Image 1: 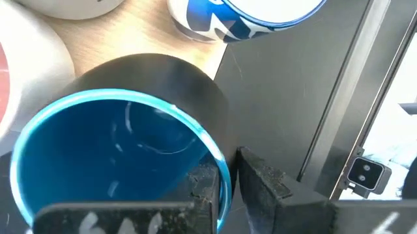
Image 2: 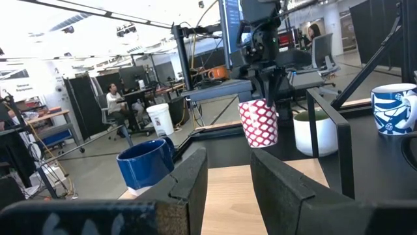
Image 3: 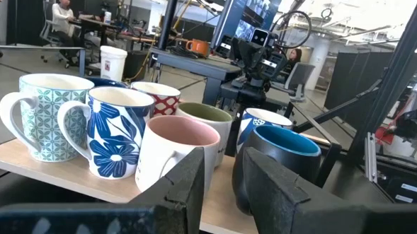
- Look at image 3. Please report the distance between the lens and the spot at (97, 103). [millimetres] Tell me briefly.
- Depth: 252mm.
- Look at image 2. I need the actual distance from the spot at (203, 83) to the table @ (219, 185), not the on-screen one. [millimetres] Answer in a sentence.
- They're about 976mm apart.
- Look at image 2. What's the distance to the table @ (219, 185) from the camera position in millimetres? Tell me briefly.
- About 388mm.
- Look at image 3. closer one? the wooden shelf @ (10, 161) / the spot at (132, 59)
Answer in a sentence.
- I'd say the wooden shelf @ (10, 161).
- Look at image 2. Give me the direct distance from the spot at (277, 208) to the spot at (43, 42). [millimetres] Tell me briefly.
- Somewhere around 5662mm.
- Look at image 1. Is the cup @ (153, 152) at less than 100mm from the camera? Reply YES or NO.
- NO
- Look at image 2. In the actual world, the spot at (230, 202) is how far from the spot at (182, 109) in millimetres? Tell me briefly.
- Around 4055mm.
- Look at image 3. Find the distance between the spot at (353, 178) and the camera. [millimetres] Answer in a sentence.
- I'd say 605mm.
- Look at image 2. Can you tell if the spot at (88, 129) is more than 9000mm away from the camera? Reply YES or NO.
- NO
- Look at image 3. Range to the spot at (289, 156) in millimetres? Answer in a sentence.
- The spot at (289, 156) sits about 251mm away.
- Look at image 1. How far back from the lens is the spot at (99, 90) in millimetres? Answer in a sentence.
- The camera is 72mm from the spot at (99, 90).
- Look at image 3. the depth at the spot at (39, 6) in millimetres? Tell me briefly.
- About 3654mm.
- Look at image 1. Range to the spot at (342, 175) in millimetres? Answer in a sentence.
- The depth is 350mm.
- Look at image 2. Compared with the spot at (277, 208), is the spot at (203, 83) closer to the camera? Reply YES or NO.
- NO
